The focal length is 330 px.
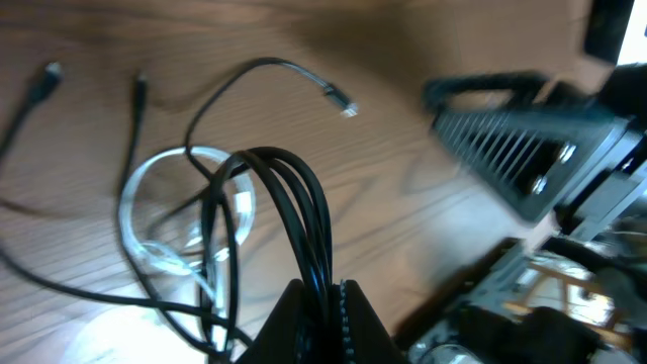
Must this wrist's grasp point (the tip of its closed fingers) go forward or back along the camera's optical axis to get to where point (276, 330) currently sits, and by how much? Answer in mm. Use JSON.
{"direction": "back", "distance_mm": 30}

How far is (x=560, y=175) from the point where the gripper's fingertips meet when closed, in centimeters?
14.0

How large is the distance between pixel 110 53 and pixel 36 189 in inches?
4.21

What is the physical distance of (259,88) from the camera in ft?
0.986

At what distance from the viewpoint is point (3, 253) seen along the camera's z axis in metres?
0.208

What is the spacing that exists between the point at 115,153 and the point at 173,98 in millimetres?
60

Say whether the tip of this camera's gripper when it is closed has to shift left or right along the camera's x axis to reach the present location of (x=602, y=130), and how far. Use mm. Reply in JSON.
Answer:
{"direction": "right", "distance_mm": 127}

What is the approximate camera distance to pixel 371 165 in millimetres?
379

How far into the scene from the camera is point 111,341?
0.243m

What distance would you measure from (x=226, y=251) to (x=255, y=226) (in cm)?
3.5

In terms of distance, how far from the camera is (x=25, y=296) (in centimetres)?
21.5

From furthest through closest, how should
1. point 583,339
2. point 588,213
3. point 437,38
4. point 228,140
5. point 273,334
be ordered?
1. point 437,38
2. point 583,339
3. point 228,140
4. point 588,213
5. point 273,334

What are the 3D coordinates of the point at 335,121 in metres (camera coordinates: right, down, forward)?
(0.010, -0.064, 0.349)

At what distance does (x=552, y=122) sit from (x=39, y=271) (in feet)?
1.052

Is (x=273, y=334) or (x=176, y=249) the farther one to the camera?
(x=176, y=249)

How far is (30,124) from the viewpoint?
21.3cm

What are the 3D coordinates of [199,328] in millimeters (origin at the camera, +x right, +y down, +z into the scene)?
(-107, 123, 276)

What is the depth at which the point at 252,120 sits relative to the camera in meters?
0.298

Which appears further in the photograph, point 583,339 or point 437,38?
point 437,38

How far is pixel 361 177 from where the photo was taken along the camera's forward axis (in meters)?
0.372

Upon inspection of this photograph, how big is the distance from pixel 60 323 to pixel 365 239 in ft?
0.913

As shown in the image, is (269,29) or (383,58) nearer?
(269,29)

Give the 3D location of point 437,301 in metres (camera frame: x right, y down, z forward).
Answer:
(0.156, 0.167, 0.458)

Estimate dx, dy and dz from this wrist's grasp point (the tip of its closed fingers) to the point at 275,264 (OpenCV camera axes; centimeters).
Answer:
(-4.8, 4.5, 22.0)

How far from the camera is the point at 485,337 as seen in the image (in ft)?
1.286

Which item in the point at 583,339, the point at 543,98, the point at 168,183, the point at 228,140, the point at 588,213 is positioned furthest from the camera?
the point at 583,339

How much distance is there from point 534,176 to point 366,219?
0.222 meters
